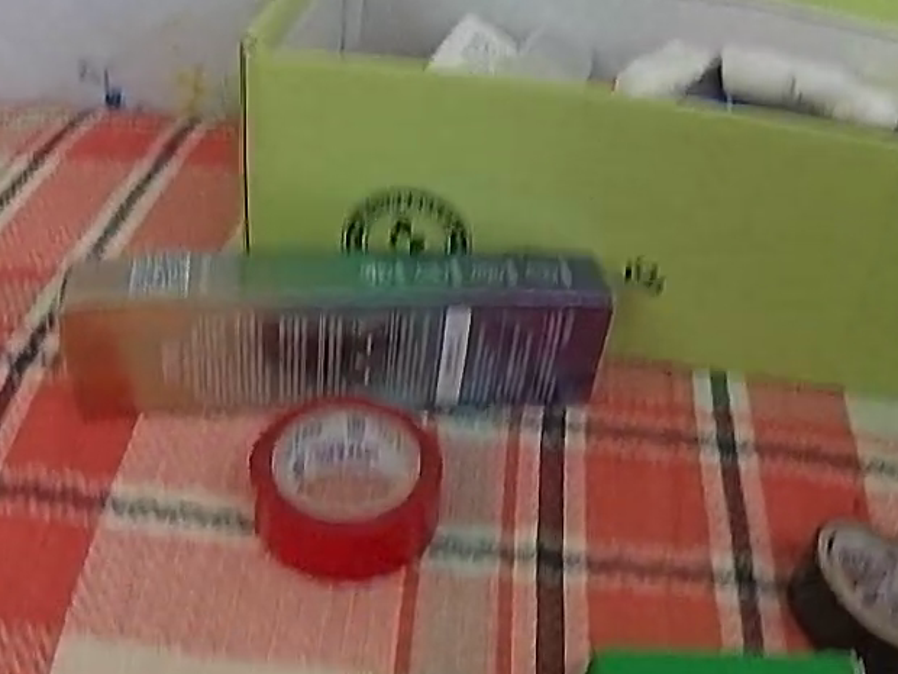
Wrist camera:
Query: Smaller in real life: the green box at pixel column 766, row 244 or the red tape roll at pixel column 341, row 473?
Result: red tape roll
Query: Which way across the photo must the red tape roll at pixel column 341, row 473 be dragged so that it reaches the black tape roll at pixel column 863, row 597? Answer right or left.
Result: right
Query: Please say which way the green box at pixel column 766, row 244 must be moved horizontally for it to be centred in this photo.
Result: left
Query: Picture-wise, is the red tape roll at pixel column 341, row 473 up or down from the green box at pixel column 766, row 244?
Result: down
